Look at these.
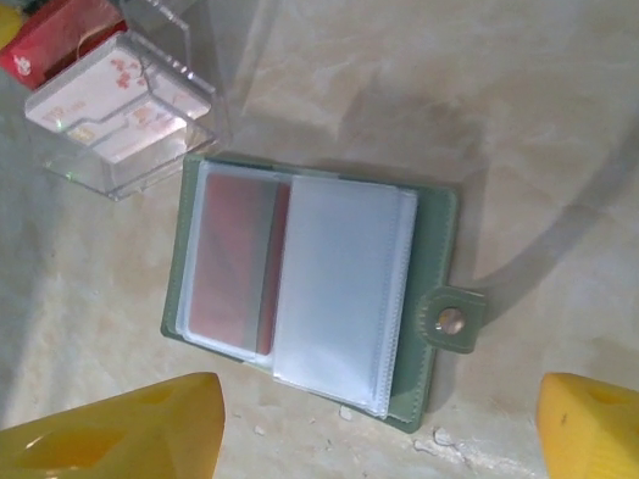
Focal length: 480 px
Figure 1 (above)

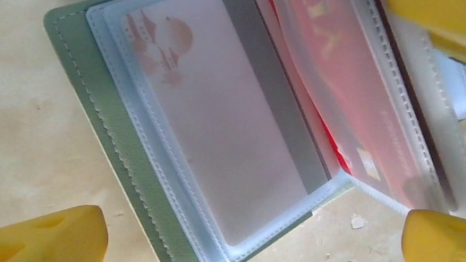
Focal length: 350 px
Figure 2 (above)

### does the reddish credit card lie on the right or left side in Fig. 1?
left

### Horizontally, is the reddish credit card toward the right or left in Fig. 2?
right

